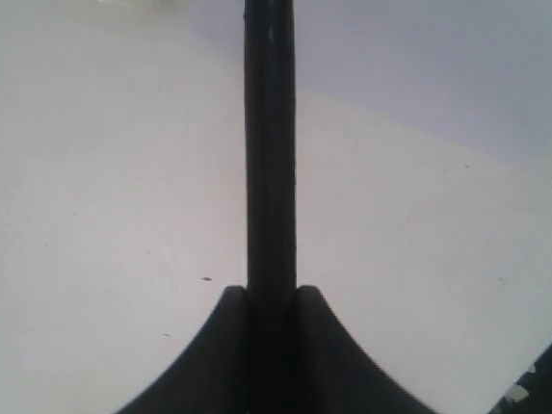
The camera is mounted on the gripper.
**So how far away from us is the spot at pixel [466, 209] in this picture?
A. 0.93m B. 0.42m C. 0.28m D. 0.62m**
C

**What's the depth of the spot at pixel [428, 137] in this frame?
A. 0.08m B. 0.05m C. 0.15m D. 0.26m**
D

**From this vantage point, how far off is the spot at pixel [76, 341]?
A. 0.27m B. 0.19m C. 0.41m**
A

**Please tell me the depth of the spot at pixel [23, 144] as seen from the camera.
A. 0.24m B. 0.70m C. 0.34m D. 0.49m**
A

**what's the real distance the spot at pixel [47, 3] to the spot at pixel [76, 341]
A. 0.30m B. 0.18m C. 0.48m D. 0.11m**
B

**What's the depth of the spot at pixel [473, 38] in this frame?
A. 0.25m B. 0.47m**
A

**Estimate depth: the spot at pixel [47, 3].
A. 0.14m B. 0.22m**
B

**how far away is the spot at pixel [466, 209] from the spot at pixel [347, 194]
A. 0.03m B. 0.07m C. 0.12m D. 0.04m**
B

